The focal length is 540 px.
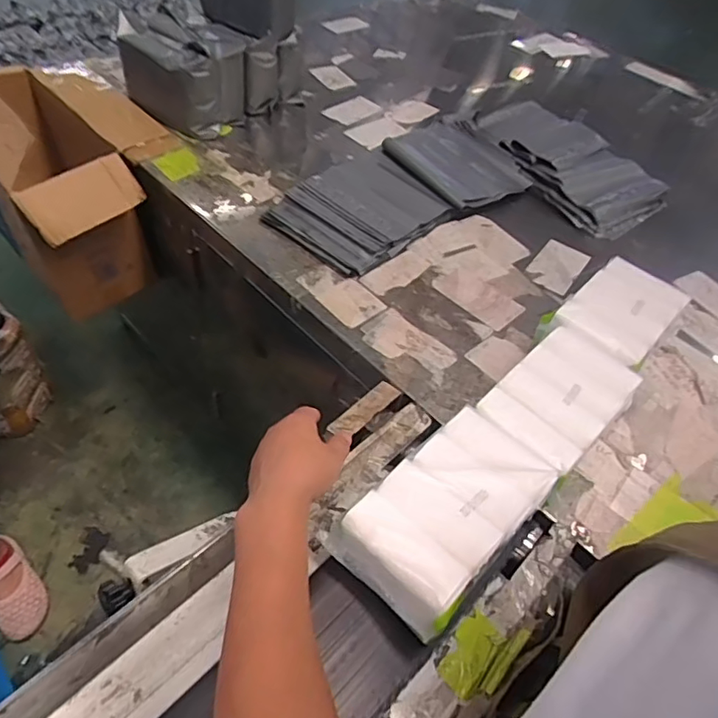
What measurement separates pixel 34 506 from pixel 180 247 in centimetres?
82.8

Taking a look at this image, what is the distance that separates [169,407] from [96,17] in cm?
169.3

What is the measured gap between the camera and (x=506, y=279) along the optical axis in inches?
34.00

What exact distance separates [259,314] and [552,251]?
1.782ft

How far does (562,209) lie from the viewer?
0.96 m

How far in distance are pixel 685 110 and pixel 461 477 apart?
1.08 metres

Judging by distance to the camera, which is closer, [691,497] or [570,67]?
[691,497]

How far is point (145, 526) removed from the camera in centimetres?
138.7

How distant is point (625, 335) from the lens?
70.3cm

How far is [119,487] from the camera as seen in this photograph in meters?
1.43

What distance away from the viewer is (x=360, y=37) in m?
1.33

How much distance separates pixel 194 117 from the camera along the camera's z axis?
1.01m

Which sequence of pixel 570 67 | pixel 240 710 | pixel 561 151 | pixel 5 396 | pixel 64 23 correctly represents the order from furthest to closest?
pixel 64 23 > pixel 5 396 > pixel 570 67 > pixel 561 151 > pixel 240 710

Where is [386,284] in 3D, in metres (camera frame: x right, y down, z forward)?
(0.043, -0.114, 0.842)

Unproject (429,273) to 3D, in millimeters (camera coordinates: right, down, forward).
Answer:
(112, -135, 865)

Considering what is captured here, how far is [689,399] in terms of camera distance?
0.73 meters

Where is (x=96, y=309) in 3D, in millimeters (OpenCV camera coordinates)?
(-551, -105, 1145)

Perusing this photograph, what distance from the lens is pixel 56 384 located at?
5.130 feet

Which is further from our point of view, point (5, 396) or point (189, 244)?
point (5, 396)

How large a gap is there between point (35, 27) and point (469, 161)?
209.5cm

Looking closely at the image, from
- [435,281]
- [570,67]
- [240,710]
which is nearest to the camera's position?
[240,710]

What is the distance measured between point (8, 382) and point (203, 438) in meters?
0.51

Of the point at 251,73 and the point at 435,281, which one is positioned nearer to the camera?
the point at 435,281
